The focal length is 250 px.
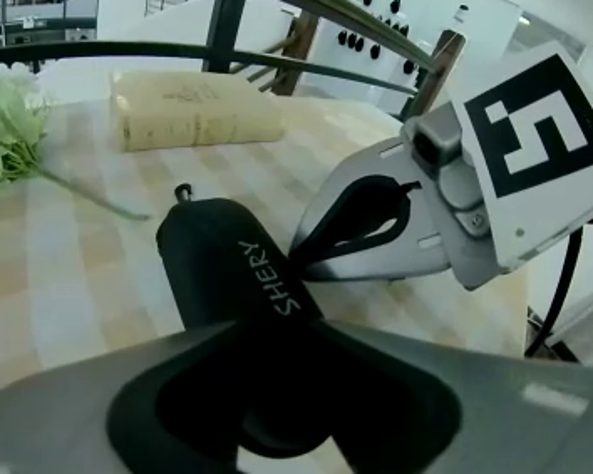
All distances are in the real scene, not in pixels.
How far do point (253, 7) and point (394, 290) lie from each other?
2354 millimetres

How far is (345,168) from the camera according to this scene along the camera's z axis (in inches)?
6.67

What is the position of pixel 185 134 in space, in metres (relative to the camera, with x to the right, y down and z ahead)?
(-0.122, -0.111, 0.246)

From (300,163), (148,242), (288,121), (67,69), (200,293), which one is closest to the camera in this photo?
(200,293)

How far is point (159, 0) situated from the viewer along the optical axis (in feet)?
9.665

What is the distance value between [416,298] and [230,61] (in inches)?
23.76

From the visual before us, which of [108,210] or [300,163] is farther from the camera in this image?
[300,163]

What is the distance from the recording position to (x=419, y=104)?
1449mm

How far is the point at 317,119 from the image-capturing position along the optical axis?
0.477 meters

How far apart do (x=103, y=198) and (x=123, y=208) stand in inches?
0.88

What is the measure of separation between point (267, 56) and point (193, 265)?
0.658 m

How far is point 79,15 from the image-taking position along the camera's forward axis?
2.554 metres

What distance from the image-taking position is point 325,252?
0.558ft

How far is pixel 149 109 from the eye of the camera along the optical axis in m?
0.217

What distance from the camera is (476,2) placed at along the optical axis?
1.978 metres

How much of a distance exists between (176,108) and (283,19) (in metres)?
2.402

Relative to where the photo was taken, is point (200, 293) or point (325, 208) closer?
point (200, 293)

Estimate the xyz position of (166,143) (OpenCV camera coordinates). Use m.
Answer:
(-0.142, -0.100, 0.242)

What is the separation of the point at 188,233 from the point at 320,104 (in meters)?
0.553

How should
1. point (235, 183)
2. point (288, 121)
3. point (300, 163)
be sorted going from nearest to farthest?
point (235, 183) → point (300, 163) → point (288, 121)

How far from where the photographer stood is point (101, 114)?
24.8 centimetres

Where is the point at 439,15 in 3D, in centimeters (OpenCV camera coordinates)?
(195.6, -276.4, 232.8)

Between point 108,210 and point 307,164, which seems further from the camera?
point 307,164
